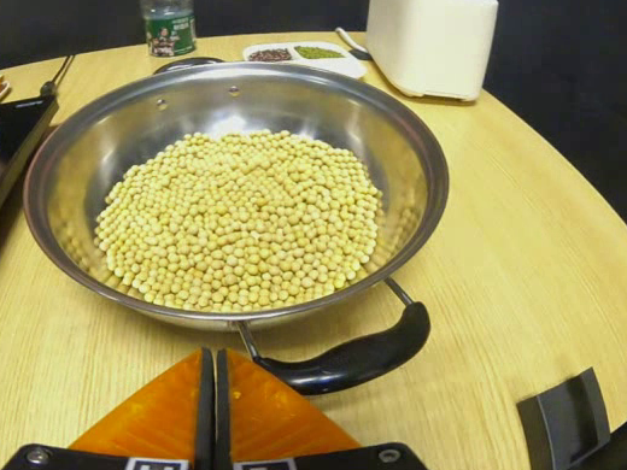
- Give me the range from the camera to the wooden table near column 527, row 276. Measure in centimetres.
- 25.2 centimetres
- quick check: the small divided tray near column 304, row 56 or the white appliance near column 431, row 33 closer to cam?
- the white appliance
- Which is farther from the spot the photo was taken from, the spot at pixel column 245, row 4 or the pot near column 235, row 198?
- the spot at pixel column 245, row 4
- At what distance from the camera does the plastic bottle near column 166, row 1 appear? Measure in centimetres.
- 32.0 centimetres
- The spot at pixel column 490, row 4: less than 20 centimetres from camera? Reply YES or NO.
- NO
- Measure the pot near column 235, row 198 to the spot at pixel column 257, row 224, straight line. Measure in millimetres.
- 30 millimetres
